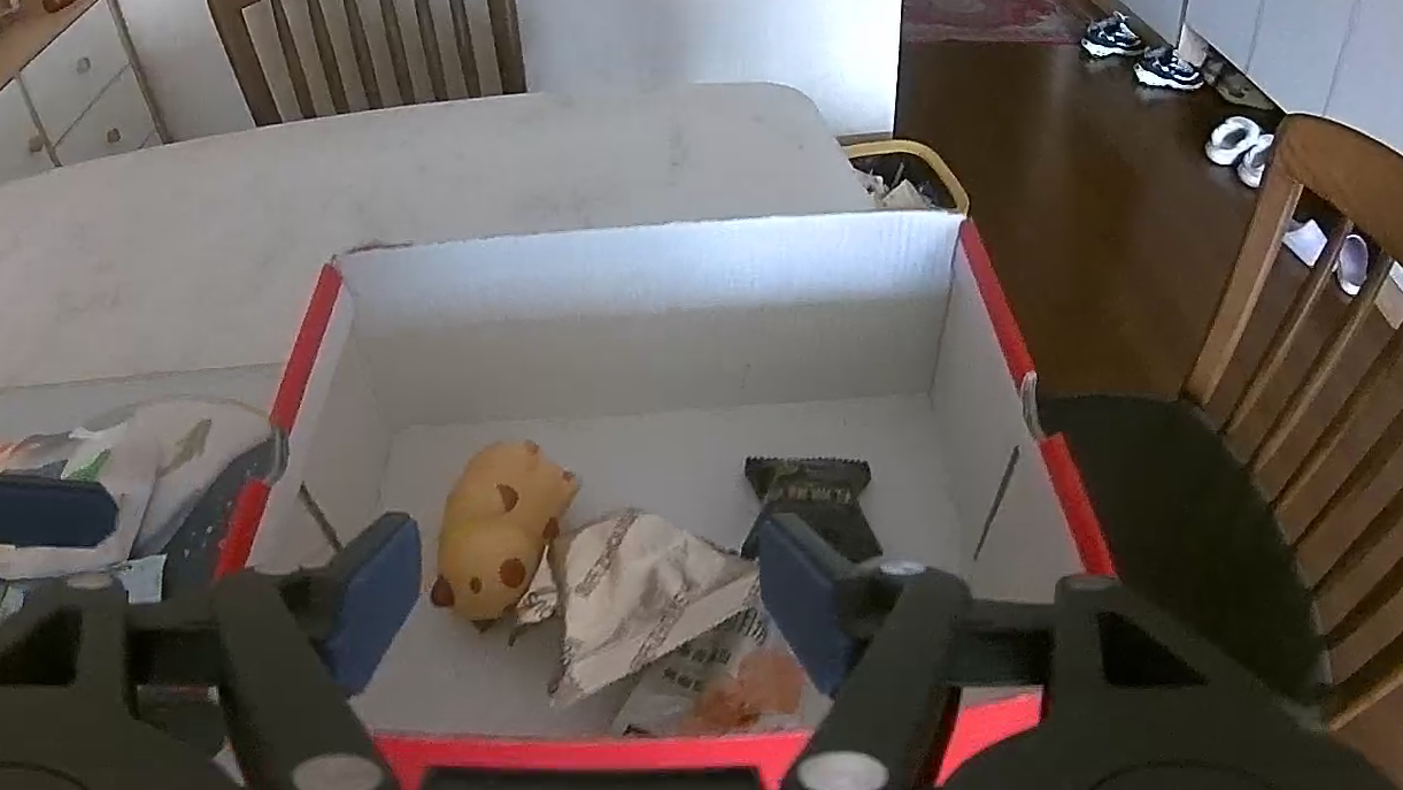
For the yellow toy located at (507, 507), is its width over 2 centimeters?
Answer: Yes.
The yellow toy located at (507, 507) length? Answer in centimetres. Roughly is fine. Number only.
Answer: 7
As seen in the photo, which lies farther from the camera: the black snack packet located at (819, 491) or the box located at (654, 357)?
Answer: box
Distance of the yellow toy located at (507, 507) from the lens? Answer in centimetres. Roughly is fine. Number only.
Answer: 33
